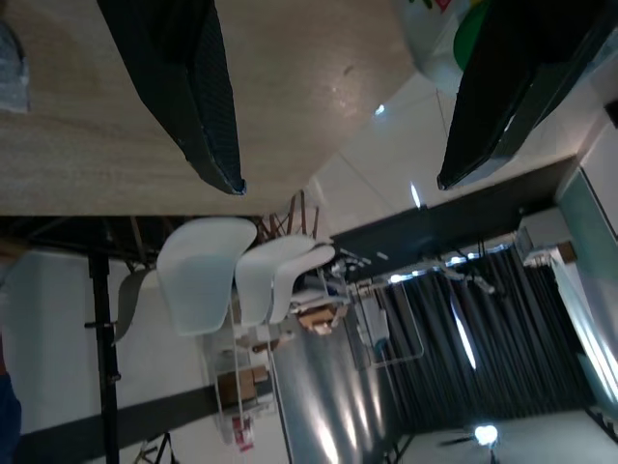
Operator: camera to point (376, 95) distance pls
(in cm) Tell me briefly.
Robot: Around 43.1 cm.
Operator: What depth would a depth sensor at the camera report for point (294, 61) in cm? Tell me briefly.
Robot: 34.8 cm, roughly.
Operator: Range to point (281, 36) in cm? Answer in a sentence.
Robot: Its depth is about 31.5 cm.
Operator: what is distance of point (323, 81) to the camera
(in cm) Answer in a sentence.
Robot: That's 38.6 cm.
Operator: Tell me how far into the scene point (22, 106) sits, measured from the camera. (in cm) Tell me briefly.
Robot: Roughly 26.6 cm.
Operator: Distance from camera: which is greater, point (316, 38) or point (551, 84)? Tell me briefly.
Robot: point (316, 38)
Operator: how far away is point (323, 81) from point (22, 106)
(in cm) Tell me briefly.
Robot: Close to 25.7 cm.
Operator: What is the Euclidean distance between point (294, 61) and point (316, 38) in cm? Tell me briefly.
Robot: Approximately 3.0 cm.
